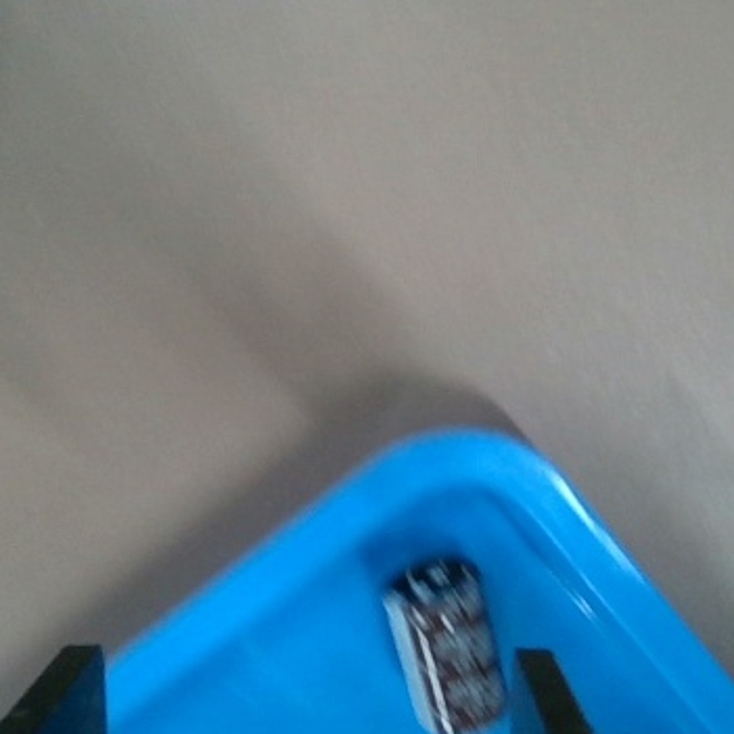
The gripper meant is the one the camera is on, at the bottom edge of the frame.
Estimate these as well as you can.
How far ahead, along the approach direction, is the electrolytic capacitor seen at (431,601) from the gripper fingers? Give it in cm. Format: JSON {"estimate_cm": 6.6}
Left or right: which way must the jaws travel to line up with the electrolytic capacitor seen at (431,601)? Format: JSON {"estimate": "right"}
